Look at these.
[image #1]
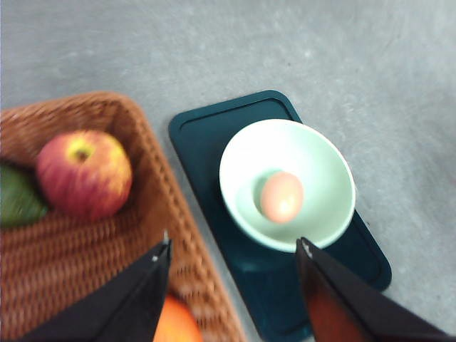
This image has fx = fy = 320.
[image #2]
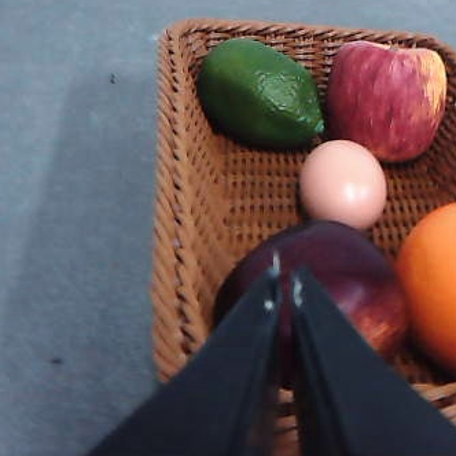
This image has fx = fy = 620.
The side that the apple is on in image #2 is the right.
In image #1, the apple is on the left.
